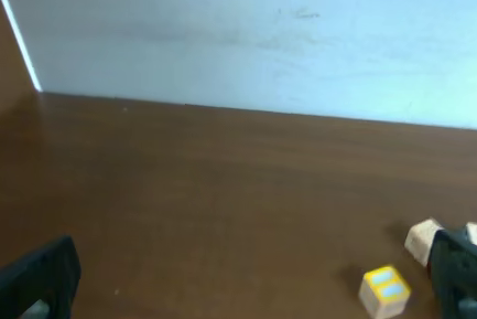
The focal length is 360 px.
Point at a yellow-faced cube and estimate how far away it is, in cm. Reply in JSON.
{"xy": [385, 291], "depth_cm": 31.2}
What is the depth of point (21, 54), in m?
0.67
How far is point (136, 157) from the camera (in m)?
0.53
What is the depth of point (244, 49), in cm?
59.7
